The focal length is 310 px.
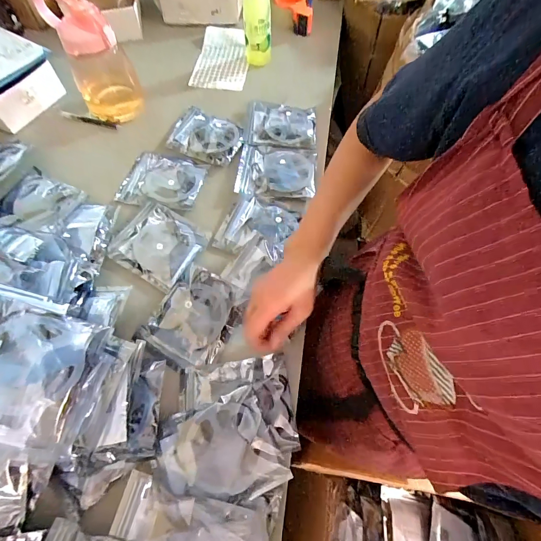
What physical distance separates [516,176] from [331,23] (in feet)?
2.943

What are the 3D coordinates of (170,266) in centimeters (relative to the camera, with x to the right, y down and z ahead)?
(-16.1, -0.6, 50.7)

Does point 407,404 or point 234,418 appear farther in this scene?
point 234,418

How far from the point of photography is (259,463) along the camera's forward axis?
1.239ft

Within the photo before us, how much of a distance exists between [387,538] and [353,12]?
1204mm

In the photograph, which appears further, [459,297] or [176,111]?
[176,111]

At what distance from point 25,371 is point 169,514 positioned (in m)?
0.222

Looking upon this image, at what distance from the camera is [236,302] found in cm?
47.1

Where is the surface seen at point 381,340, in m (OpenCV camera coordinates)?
(0.107, 0.068, 0.303)

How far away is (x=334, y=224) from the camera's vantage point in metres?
0.406

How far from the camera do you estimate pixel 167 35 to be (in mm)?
837

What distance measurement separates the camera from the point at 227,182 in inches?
23.22

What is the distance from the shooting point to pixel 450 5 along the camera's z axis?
67.0 cm

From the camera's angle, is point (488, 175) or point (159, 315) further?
point (159, 315)

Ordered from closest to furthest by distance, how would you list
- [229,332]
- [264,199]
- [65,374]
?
1. [65,374]
2. [229,332]
3. [264,199]

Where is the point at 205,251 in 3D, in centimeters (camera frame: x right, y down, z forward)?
(-10.8, -3.1, 52.2)

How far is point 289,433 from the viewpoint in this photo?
0.409 m

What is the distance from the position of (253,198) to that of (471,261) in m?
0.421

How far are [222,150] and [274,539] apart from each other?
0.606 metres

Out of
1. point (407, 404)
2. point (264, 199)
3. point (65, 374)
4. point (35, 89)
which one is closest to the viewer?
point (407, 404)

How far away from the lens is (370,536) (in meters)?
0.628

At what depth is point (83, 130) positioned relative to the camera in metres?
0.669

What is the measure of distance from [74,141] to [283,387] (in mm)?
653
